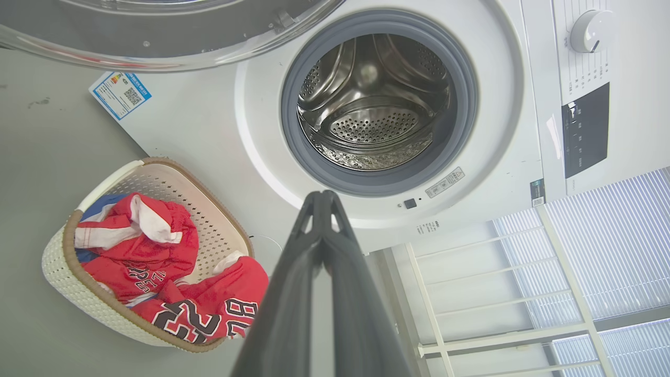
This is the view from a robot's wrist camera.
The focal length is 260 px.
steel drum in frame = Yes.
